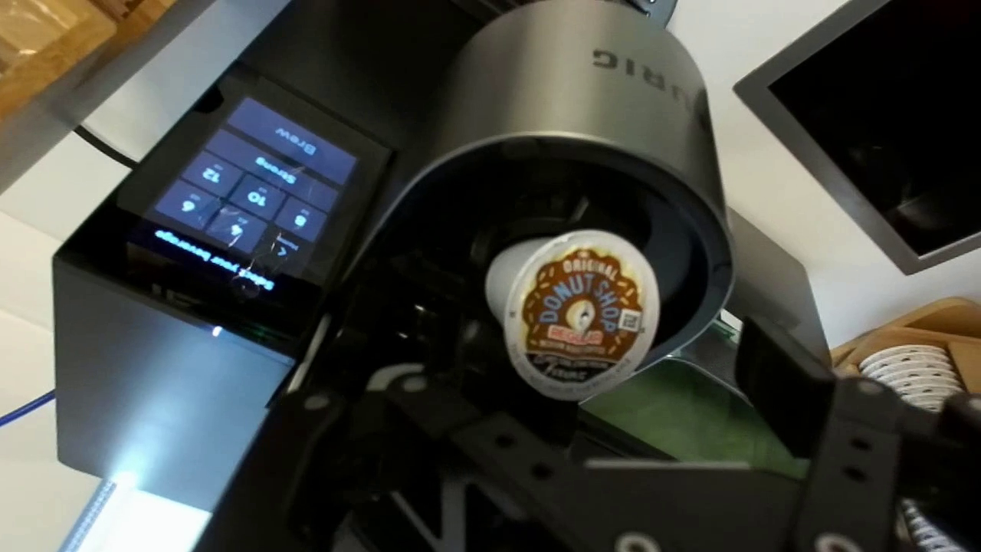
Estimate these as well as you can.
**gripper aperture needed for the coffee pod?**
49 mm

